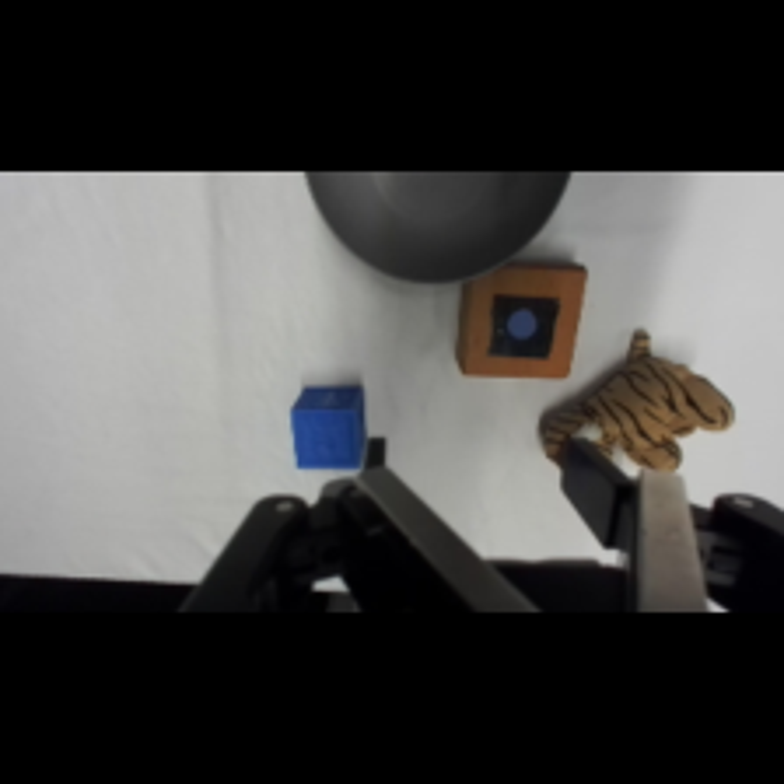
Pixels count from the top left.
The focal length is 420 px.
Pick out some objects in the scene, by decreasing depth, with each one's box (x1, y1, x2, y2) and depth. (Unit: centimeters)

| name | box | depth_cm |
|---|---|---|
| blue cube | [290, 388, 368, 469] | 36.2 |
| dark gray bowl | [308, 172, 570, 284] | 34.3 |
| tiger plush toy | [542, 332, 735, 472] | 33.7 |
| orange wooden block | [458, 262, 588, 378] | 33.7 |

